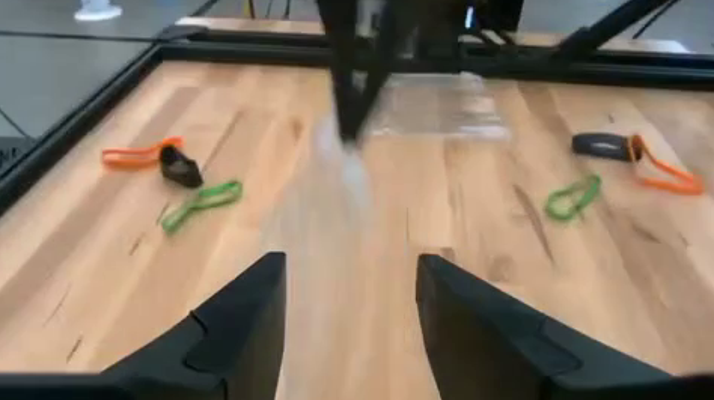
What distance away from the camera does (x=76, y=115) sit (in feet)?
1.563

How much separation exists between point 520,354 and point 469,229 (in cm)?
33.4

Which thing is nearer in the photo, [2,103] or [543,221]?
[543,221]

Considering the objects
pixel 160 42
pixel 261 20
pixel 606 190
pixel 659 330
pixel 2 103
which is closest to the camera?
pixel 659 330

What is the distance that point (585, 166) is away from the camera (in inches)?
18.68

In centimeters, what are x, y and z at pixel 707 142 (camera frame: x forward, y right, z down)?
(52.3, 35.1, -5.9)

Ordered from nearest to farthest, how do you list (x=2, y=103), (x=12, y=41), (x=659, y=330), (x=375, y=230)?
1. (x=659, y=330)
2. (x=375, y=230)
3. (x=2, y=103)
4. (x=12, y=41)

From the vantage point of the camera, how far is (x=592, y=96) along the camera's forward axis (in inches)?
23.47

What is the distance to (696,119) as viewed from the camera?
22.12 inches

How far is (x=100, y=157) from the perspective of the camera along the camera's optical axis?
17.61 inches

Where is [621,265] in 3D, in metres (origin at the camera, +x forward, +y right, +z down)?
(0.370, 0.189, 0.047)

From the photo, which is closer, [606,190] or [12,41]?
[606,190]

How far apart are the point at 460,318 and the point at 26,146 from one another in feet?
1.571

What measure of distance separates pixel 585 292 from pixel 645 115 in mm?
312

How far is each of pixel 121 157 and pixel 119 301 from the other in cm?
18.2

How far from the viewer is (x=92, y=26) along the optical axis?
290.9cm

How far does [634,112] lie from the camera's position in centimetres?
56.8

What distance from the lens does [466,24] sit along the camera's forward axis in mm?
618

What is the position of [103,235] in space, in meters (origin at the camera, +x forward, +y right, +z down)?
(0.361, -0.197, 0.027)

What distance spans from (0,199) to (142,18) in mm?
3135

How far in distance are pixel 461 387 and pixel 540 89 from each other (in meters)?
0.583

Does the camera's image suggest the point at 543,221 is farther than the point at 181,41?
No

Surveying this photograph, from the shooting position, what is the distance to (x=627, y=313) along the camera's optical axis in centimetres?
33.4
